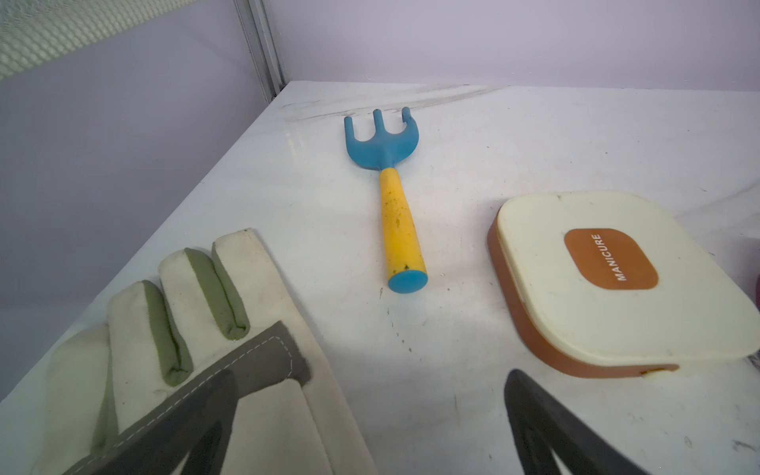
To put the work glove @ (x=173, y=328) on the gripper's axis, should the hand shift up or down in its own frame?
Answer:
Down.
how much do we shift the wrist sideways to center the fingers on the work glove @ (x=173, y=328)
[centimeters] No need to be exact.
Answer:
12cm left.
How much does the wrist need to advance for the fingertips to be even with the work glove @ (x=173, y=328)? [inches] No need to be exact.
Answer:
Roughly 2in.
